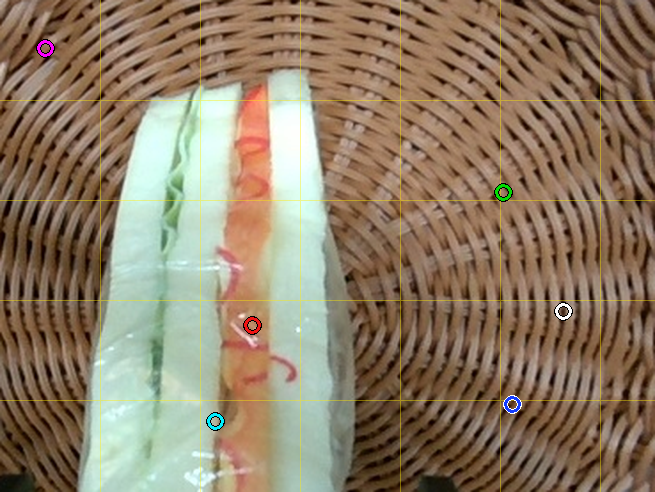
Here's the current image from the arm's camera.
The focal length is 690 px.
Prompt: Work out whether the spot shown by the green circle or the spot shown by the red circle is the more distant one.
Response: The spot shown by the green circle lies farther out.

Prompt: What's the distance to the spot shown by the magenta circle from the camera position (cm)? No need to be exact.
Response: Roughly 20 cm from the viewpoint.

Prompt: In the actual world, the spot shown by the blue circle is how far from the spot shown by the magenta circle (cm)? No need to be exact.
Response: My estimate is 18 cm.

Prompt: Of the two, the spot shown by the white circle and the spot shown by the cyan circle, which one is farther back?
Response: It would be the spot shown by the white circle.

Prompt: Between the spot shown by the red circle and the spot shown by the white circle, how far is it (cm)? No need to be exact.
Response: I get 11 cm.

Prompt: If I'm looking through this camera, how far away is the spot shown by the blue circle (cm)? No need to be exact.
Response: Roughly 22 cm.

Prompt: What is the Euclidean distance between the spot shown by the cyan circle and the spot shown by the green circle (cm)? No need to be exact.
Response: Approximately 12 cm.

